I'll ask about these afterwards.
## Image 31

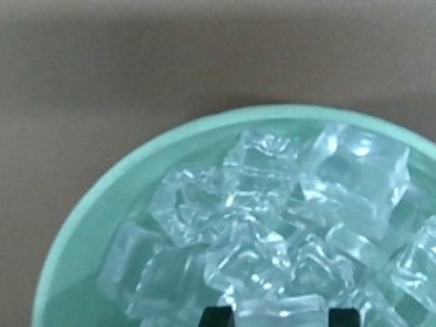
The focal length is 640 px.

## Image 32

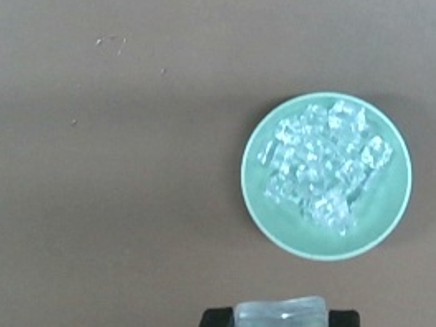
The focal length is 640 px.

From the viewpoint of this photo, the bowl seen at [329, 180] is 52.8 centimeters away.
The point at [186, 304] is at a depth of 60.3 centimeters.
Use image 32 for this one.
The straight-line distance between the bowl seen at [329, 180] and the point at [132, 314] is 22.5 centimeters.
